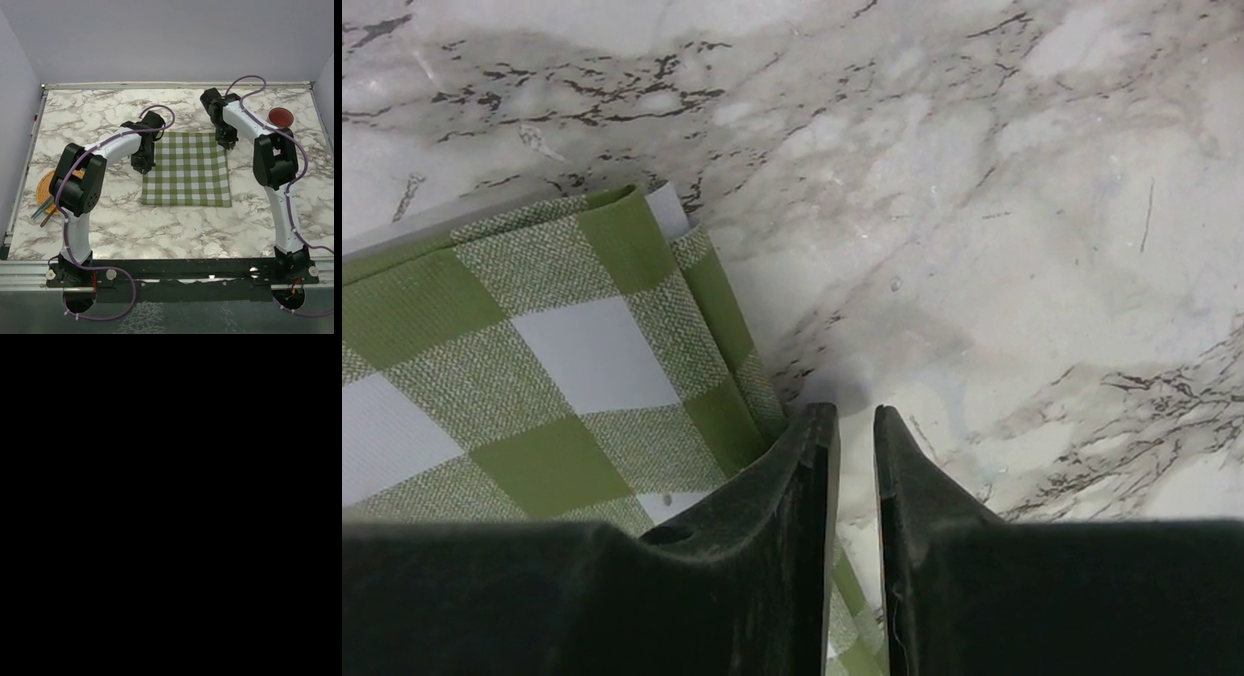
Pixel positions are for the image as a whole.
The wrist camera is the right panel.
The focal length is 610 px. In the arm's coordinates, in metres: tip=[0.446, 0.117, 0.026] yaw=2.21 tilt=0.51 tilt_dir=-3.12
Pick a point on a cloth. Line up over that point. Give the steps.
Cloth: pixel (488, 366)
Going straight down, the gripper lands at: (847, 404)
Offset right in the picture ≈ -0.072 m
Offset up in the picture ≈ 0.029 m
Picture right, in the arm's axes = (cos(yaw), sin(yaw)) = (cos(2.21), sin(2.21)) = (-0.597, 0.803)
Picture up, in the arm's axes = (-sin(yaw), cos(yaw)) = (-0.803, -0.597)
Move = offset right * picture right + offset up * picture up = -0.072 * (-0.597, 0.803) + 0.029 * (-0.803, -0.597) = (0.020, -0.075) m
Target = tip + move = (0.446, 0.117) + (0.020, -0.075) = (0.466, 0.042) m
Distance to move = sqrt(0.020^2 + (-0.075)^2) = 0.078 m
Lined up before the move (within 0.02 m)? 0.078 >= 0.02, so no
